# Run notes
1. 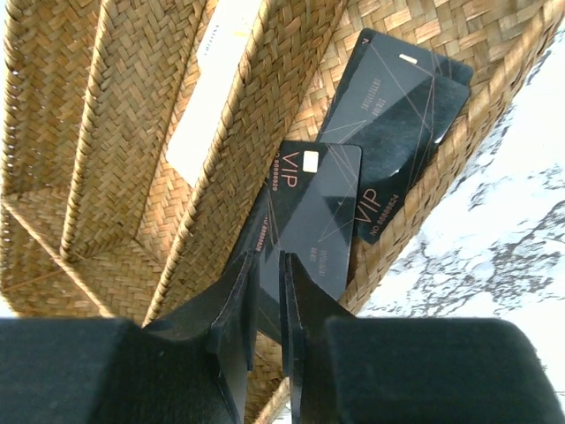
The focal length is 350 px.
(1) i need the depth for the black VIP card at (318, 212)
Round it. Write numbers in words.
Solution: nineteen centimetres
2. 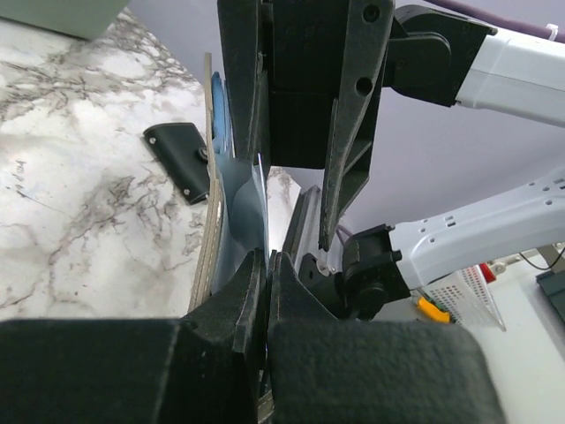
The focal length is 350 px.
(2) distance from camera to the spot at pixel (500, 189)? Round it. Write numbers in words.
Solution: sixty-four centimetres
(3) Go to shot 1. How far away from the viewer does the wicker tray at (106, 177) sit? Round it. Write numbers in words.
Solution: twenty-two centimetres
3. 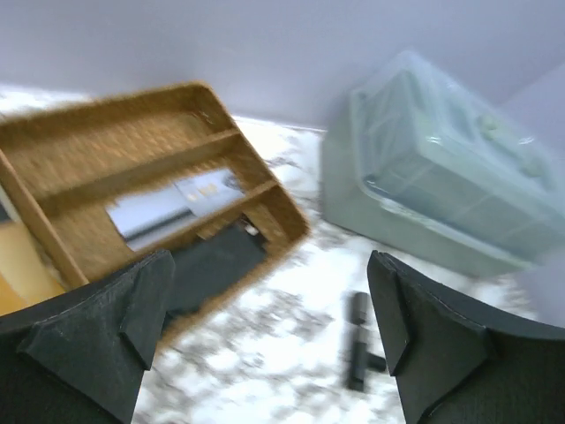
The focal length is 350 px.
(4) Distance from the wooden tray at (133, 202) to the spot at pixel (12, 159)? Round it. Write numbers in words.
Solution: twelve centimetres
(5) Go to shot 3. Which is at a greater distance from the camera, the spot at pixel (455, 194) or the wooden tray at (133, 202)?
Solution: the spot at pixel (455, 194)
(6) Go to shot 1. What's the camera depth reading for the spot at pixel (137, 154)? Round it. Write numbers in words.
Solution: twenty-three centimetres
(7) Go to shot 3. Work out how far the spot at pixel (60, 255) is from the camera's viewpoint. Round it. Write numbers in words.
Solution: twenty-nine centimetres
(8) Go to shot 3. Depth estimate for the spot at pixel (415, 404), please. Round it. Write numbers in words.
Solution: ten centimetres
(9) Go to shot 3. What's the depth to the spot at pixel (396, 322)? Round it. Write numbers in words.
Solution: twelve centimetres
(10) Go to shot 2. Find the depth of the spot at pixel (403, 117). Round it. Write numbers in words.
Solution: sixty centimetres
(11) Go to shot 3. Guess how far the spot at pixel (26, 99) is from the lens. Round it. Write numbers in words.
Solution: thirty-nine centimetres
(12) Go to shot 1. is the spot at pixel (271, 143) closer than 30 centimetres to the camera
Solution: yes
